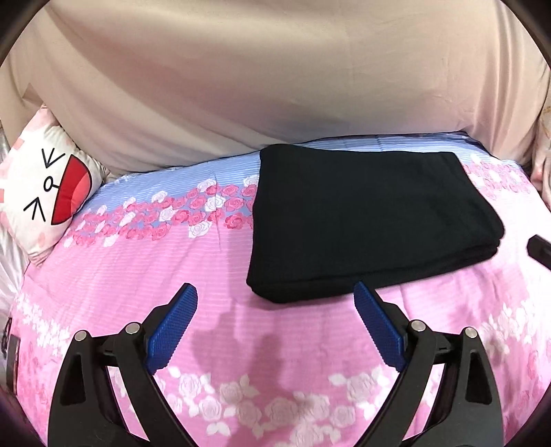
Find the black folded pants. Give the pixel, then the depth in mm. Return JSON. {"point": [368, 224], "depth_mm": 184}
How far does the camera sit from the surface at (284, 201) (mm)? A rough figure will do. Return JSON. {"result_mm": 216}
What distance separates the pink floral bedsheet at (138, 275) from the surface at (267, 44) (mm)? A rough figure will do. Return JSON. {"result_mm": 344}
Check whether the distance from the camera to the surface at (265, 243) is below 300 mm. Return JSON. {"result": true}
